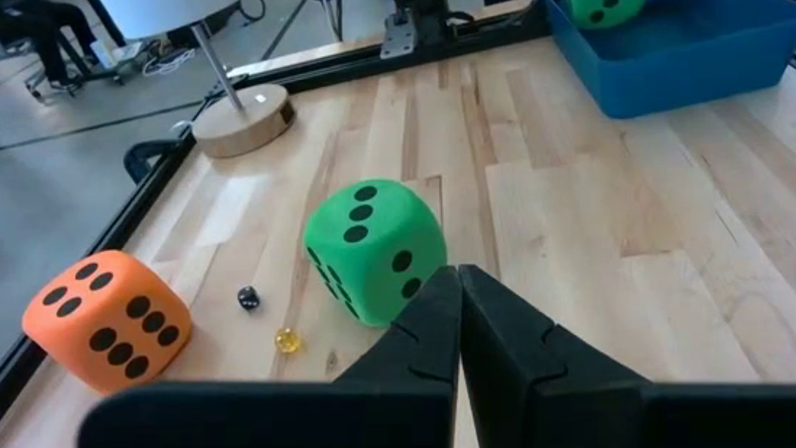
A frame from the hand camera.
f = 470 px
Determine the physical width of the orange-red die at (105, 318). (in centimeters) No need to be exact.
approximately 11 centimeters
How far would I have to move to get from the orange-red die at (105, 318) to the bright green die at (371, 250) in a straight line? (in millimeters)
approximately 195 millimeters
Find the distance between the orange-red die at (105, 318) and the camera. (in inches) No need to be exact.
approximately 13 inches
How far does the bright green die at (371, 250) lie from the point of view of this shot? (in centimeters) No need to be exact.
approximately 30 centimeters
